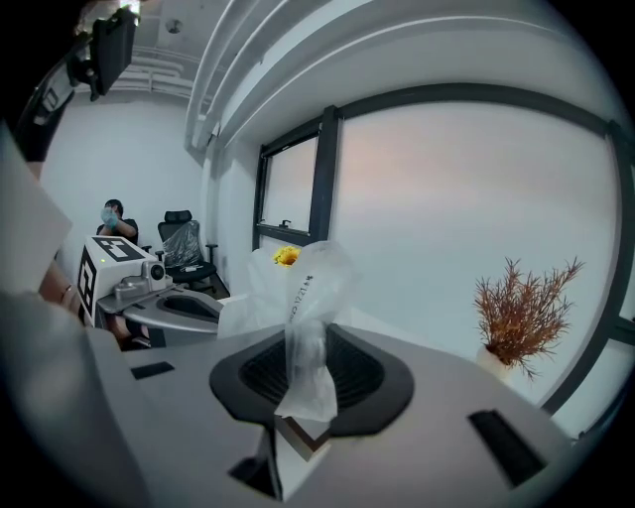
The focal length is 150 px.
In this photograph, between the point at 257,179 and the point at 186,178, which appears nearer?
the point at 257,179

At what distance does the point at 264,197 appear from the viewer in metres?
1.467

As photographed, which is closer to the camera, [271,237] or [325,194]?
[325,194]

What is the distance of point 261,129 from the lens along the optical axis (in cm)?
107.2

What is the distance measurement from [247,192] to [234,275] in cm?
90.4

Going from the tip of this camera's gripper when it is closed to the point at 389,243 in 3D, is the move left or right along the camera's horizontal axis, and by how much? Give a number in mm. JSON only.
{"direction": "right", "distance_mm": 366}

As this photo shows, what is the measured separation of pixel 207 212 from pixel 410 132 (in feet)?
7.199

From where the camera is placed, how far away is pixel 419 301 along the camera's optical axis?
24.67 inches

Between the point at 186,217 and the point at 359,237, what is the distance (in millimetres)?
2114

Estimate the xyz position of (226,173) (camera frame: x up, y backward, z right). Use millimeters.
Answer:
(909, -1440, -1039)

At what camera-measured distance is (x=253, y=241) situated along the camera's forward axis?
1.582 metres

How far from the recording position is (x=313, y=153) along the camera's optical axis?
94.8 centimetres

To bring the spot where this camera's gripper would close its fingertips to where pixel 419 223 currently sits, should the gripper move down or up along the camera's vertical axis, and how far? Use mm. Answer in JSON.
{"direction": "up", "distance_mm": 186}

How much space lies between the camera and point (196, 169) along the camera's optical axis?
1.718 m

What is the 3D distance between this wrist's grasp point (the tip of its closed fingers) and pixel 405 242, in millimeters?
703

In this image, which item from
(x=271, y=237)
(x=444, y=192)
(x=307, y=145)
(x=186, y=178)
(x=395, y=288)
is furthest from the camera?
(x=186, y=178)

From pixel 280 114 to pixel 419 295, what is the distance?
1.473m

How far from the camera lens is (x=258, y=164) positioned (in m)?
1.398

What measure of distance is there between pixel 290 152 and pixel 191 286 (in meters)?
1.851

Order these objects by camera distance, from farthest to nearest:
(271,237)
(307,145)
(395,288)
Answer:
(271,237) > (307,145) > (395,288)

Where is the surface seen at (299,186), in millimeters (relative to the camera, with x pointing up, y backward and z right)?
(512, -1089, -145)

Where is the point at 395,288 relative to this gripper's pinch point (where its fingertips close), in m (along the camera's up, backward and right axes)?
(-0.127, -0.600, 0.401)

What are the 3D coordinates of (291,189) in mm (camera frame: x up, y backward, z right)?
(521, -1160, -219)

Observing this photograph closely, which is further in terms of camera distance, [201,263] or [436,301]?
[201,263]

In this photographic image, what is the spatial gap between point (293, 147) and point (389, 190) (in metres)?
0.887

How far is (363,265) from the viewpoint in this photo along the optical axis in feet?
2.705

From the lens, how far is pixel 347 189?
0.842 meters
